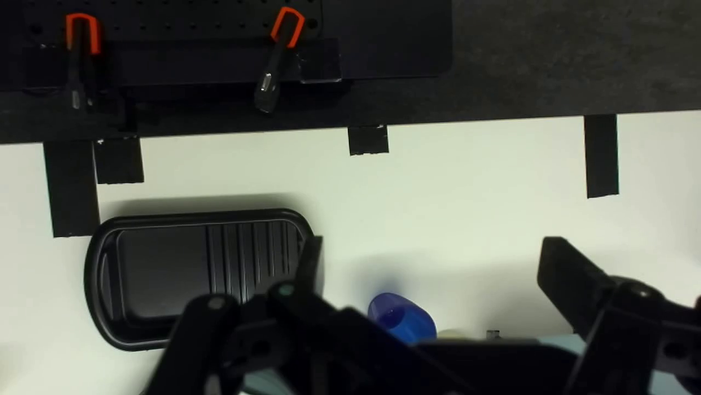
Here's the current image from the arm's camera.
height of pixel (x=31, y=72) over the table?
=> Its height is 48 millimetres.
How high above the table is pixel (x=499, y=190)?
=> Its height is 0 millimetres.
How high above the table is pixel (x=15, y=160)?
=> Its height is 0 millimetres.
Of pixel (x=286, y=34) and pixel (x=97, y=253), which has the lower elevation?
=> Pixel (x=97, y=253) is lower.
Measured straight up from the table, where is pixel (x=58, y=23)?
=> It's 46 millimetres up.
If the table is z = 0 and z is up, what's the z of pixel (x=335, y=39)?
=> It's 46 millimetres up.
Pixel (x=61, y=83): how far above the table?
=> Its height is 56 millimetres.
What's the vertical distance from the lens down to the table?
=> It's 495 millimetres up.
